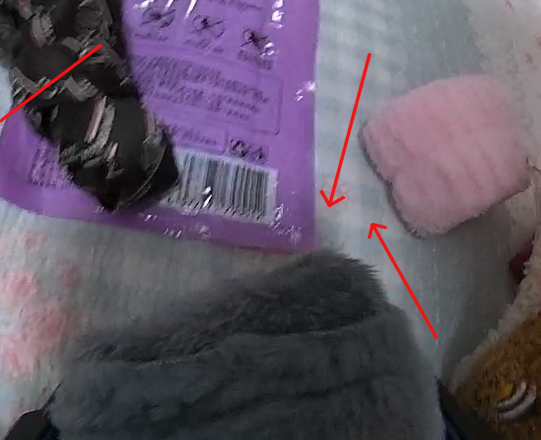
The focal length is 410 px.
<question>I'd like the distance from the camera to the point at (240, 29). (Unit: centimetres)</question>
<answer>The estimated depth of the point at (240, 29) from the camera is 15.7 cm.</answer>
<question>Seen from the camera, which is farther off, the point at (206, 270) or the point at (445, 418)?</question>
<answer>In this photo, of the point at (206, 270) and the point at (445, 418), the more distant one is the point at (206, 270).</answer>
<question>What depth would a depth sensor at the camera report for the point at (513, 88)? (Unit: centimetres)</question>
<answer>The point at (513, 88) sits 22.0 cm from the camera.</answer>
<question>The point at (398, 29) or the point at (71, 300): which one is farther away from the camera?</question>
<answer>Checking the point at (398, 29) against the point at (71, 300), the farther from the camera turns out to be the point at (398, 29).</answer>
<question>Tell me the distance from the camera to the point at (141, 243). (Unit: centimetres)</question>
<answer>The depth at the point at (141, 243) is 11.7 cm.</answer>
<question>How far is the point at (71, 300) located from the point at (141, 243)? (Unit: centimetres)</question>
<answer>The distance separating the point at (71, 300) and the point at (141, 243) is roughly 2.7 cm.</answer>
